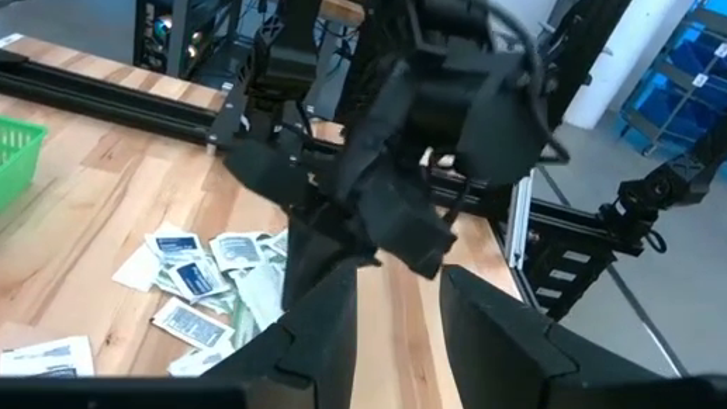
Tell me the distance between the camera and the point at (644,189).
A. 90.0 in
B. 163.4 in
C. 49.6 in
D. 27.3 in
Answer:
D. 27.3 in
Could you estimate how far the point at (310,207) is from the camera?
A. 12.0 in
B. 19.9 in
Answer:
A. 12.0 in
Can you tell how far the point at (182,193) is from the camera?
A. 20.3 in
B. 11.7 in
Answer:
A. 20.3 in
